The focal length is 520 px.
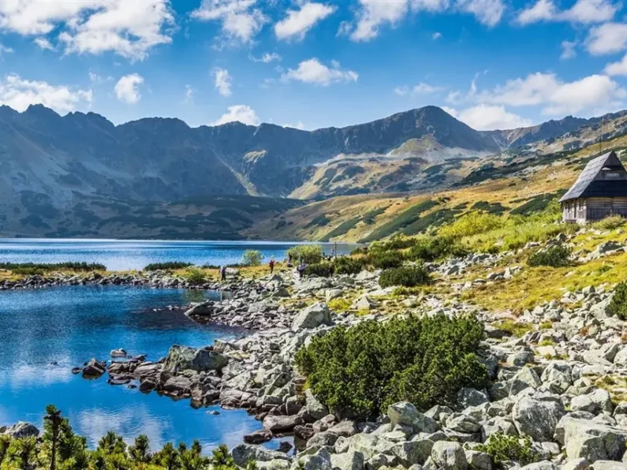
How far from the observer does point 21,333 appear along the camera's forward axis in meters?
37.4

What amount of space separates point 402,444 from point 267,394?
9.79 meters

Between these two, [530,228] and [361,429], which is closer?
[361,429]

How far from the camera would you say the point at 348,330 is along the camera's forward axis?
2332cm

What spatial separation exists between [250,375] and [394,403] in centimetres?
957

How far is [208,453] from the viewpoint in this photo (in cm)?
1670

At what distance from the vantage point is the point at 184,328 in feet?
129

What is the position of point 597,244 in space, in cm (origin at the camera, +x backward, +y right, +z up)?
(-3487, 1891, -67)

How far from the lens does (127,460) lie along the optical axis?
373 inches

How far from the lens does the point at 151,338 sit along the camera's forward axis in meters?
35.8

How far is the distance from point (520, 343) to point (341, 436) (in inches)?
345

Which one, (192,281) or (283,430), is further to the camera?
(192,281)

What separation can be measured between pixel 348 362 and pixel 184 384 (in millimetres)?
9049

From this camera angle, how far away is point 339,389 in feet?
57.3

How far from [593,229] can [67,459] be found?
4237cm

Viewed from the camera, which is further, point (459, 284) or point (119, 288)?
point (119, 288)

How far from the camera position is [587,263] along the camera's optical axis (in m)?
31.1

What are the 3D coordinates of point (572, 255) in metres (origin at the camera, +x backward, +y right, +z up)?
(-34.66, 17.19, -1.34)

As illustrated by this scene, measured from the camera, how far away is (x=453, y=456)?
11.0 meters

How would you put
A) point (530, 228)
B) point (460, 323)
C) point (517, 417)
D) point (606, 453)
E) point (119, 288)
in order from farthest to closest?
point (119, 288) → point (530, 228) → point (460, 323) → point (517, 417) → point (606, 453)

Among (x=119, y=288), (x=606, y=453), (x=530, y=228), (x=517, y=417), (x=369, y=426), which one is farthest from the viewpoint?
(x=119, y=288)

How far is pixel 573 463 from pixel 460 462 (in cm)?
218

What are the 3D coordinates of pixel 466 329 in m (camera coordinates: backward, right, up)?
(-18.99, 5.57, -3.44)
